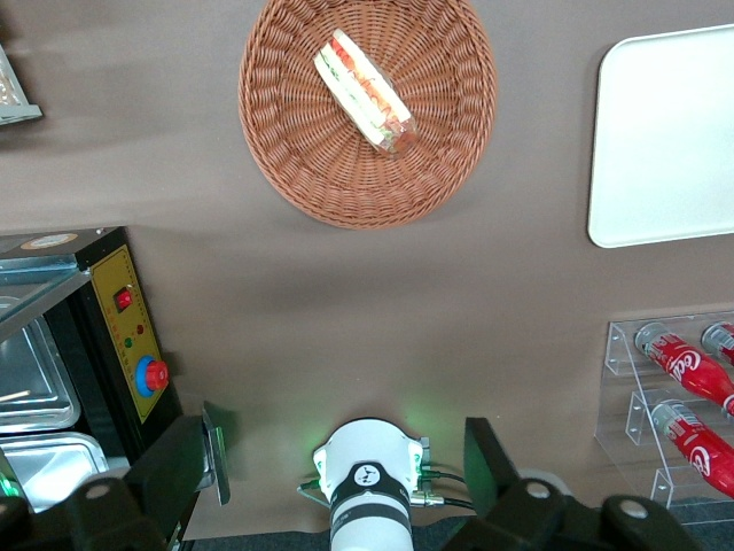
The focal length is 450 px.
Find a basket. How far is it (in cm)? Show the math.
Pixel: (297, 149)
Edges: (239, 114), (494, 114)
Size in pixels = 494 - 239 = 255 px
Actual size ≈ 29.3 cm
Distance from the camera = focal length * actual size / size in pixels = 450 * 29.3 / 255 = 51.7 cm
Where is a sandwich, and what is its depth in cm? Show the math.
Pixel: (364, 92)
Edges: (343, 108), (384, 77)
Size in pixels = sqrt((384 - 343)^2 + (108 - 77)^2) = 51 px
Actual size ≈ 5.3 cm
Distance from the camera = focal length * actual size / size in pixels = 450 * 5.3 / 51 = 46.8 cm
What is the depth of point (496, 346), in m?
0.701
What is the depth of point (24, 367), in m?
0.542
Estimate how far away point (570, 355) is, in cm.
71.1
